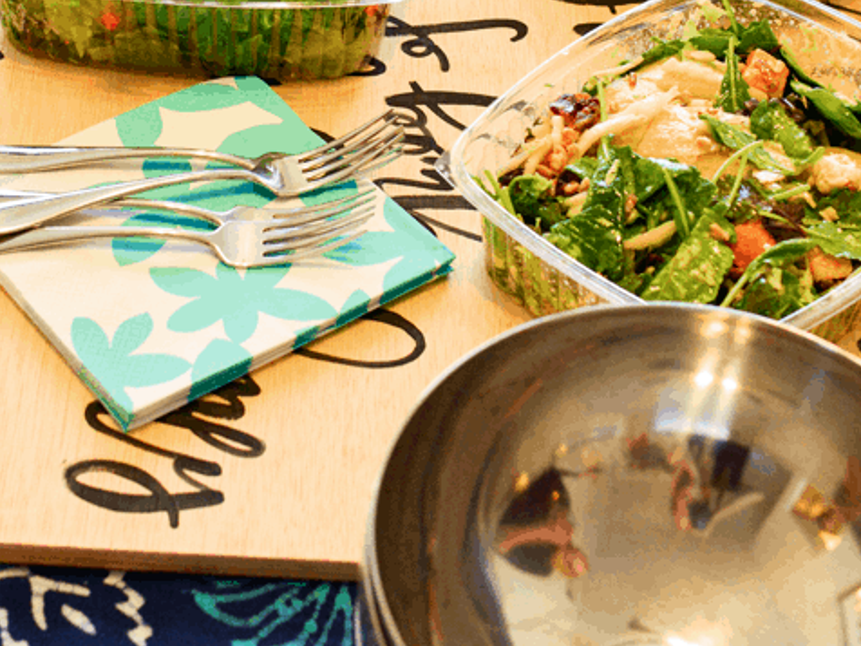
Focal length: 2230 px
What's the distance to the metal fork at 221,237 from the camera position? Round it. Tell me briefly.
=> The distance between the lens and the metal fork at 221,237 is 91 centimetres.
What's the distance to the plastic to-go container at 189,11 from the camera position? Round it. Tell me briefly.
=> In camera coordinates, the plastic to-go container at 189,11 has a depth of 99 centimetres.
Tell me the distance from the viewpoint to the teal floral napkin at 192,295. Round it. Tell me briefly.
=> The estimated depth of the teal floral napkin at 192,295 from the camera is 90 centimetres.
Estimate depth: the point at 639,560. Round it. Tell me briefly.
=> Seen from the camera, the point at 639,560 lies at a depth of 75 centimetres.
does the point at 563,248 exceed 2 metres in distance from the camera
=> Nope
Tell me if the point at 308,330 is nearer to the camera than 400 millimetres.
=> Nope
